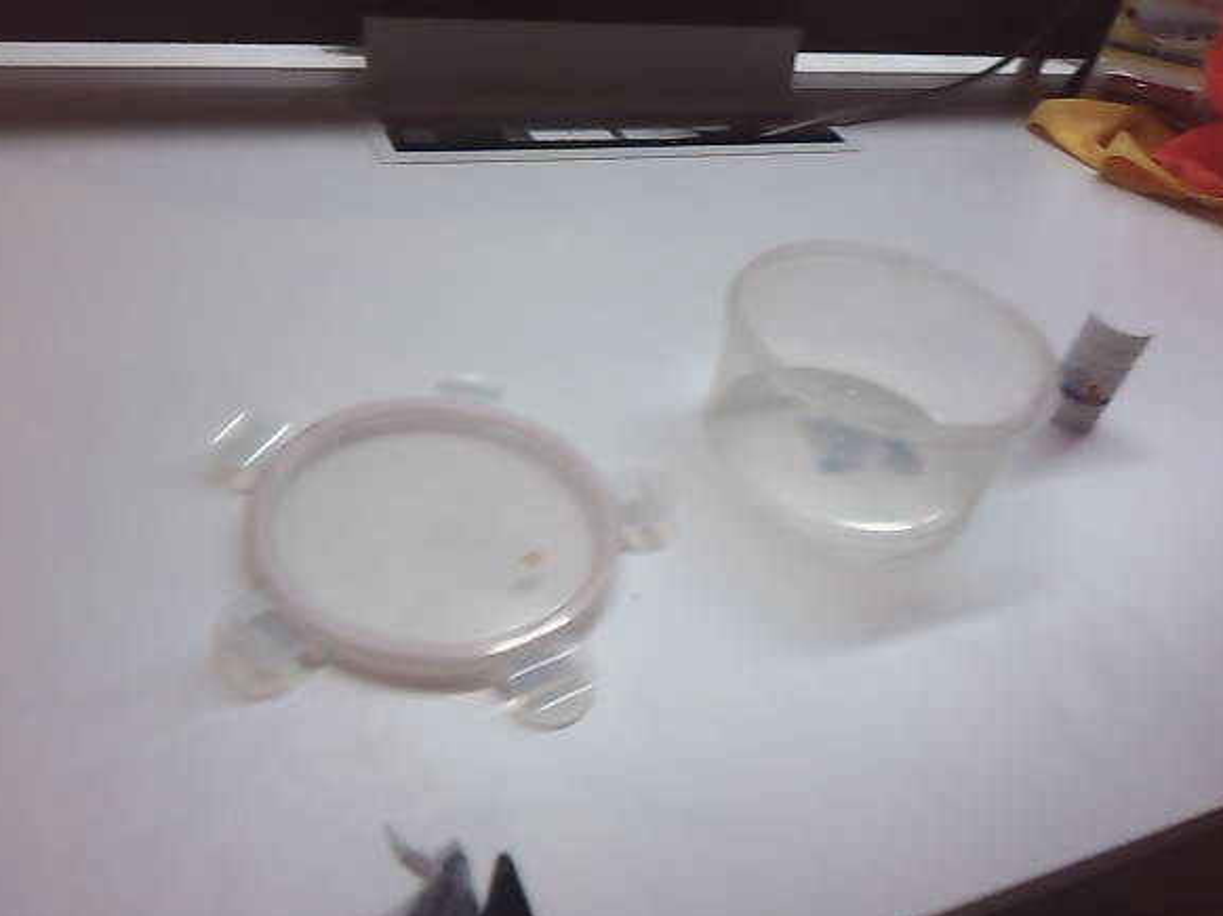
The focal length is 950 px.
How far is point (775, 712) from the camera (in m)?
0.366
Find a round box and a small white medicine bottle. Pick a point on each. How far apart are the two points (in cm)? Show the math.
Round box: at (883, 394), depth ≈ 53.0 cm
Small white medicine bottle: at (1101, 373), depth ≈ 51.3 cm
Offset across the image ≈ 11.1 cm
Depth offset = 53.0 - 51.3 = 1.7 cm
Distance = √(offset across the image² + depth offset²) = √(11.1² + 1.7²) = 11.2 cm
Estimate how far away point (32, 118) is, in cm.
60.9
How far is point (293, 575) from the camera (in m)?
0.377
